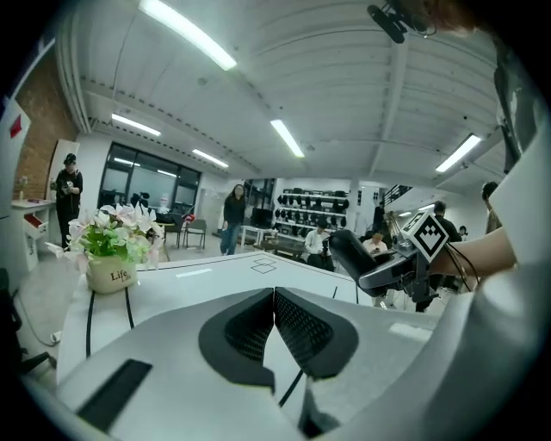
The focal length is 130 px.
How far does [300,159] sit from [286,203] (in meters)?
1.376

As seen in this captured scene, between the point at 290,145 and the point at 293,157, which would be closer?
the point at 290,145

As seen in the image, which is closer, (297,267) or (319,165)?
(297,267)

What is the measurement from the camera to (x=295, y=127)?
2.288 meters

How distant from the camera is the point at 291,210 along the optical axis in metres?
3.716

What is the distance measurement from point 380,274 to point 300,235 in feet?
11.612

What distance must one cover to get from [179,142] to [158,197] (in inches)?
78.09

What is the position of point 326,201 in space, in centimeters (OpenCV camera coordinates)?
(142.8, -60.1, 330.0)

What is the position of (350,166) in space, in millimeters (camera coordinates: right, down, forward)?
(2230, -1637, 3250)

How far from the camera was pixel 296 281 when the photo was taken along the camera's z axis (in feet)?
1.485

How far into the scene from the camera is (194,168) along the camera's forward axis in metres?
4.359

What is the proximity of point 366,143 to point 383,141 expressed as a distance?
48.9 centimetres

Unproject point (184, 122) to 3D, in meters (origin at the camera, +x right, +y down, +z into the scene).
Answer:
(-2.062, -2.365, 2.254)

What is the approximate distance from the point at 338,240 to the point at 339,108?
8.244ft

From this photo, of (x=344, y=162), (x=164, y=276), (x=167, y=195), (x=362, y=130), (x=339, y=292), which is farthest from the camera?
(x=167, y=195)

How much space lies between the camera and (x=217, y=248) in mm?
3552

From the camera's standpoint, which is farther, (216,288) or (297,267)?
(297,267)

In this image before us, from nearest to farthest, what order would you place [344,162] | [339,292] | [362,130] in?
[339,292] < [362,130] < [344,162]

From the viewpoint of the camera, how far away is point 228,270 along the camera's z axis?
437 mm

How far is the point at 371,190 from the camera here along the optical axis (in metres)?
4.353

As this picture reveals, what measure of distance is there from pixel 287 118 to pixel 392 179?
10.933 feet

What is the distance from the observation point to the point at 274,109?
189.2cm

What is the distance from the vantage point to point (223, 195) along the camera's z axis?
17.296ft
